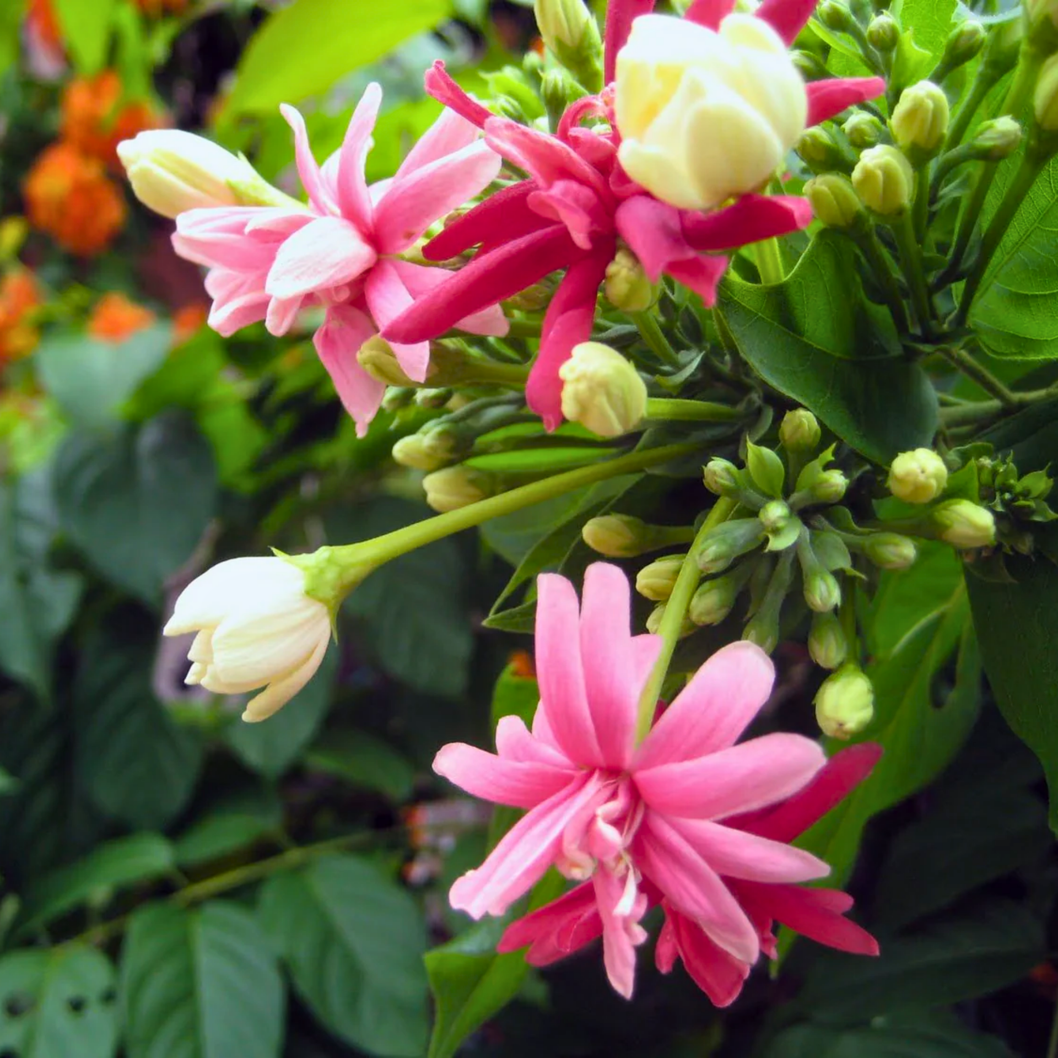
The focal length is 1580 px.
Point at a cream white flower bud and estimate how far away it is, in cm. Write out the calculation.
Location: (706, 107)
Endpoints: (648, 189), (765, 22)
Size in pixels = √((765 - 648)² + (189 - 22)²) = 204 px
Real size ≈ 1.8 cm
Depth = focal length · real size / size in pixels = 1580 · 1.8 / 204 = 13.9 cm
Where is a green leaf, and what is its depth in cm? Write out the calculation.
Location: (833, 350)
Endpoints: (731, 274), (919, 443)
Size in pixels = √((919 - 731)² + (443 - 274)²) = 253 px
Real size ≈ 2.7 cm
Depth = focal length · real size / size in pixels = 1580 · 2.7 / 253 = 16.9 cm
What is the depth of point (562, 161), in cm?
14.7
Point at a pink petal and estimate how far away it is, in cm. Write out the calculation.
Location: (609, 661)
Endpoints: (601, 562), (618, 767)
Size in pixels = √((618 - 601)² + (767 - 562)²) = 206 px
Real size ≈ 2.0 cm
Depth = focal length · real size / size in pixels = 1580 · 2.0 / 206 = 15.3 cm
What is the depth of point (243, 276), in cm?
17.8
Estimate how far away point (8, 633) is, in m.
0.37
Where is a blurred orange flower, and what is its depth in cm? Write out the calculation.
Location: (73, 200)
Endpoints: (40, 154), (107, 246)
Size in pixels = √((107 - 40)² + (246 - 154)²) = 114 px
Real size ≈ 4.1 cm
Depth = focal length · real size / size in pixels = 1580 · 4.1 / 114 = 56.8 cm
